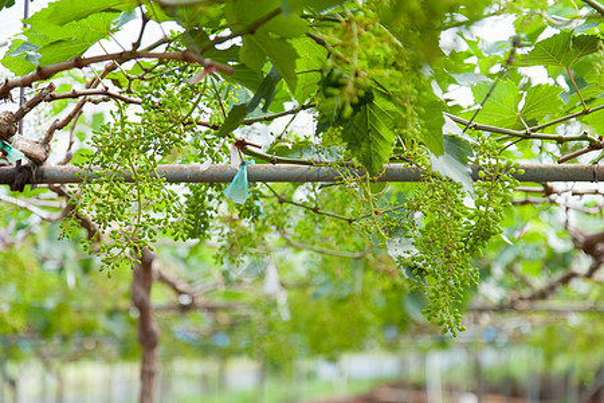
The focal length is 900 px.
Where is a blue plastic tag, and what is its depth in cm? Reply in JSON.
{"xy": [239, 186], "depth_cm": 129.3}
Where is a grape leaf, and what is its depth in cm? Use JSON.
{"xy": [372, 133], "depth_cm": 119.7}
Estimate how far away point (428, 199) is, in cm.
123.0
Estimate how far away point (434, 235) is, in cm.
119.2
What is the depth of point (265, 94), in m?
1.103
